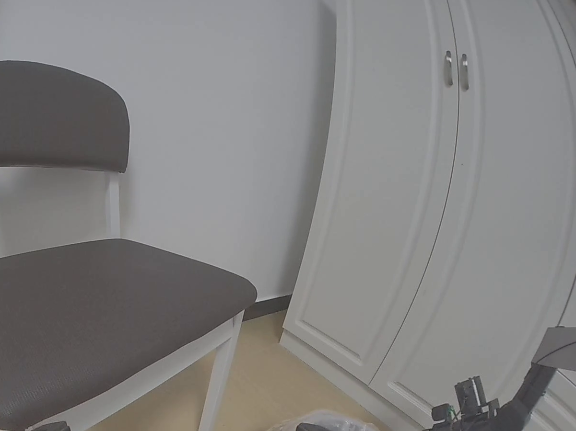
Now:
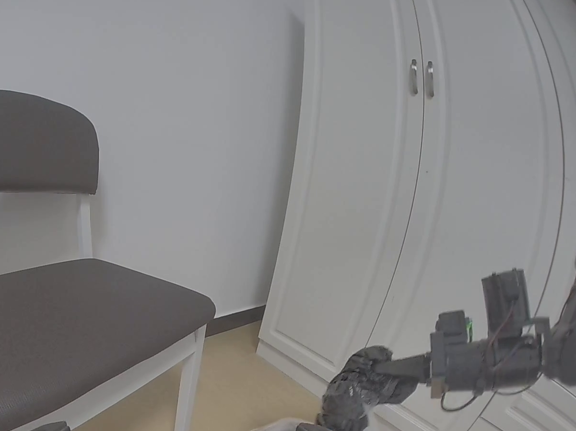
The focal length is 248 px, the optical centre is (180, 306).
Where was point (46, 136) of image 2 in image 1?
[76, 109]
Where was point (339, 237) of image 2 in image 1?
[372, 227]
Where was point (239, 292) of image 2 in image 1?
[266, 279]
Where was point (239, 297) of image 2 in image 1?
[265, 283]
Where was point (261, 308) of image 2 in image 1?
[286, 297]
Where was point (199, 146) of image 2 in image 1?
[230, 127]
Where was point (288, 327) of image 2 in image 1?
[314, 318]
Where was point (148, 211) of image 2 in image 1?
[177, 193]
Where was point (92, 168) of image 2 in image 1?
[122, 144]
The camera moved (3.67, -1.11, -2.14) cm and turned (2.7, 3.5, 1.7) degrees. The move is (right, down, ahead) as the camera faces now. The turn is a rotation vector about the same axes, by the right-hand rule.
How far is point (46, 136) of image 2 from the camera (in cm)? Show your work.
In image 1: (76, 109)
Lens distortion: too large to triangulate
Depth ~ 40.6 cm
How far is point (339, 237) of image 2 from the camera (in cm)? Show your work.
In image 1: (372, 227)
Lens distortion: too large to triangulate
Depth ~ 66.2 cm
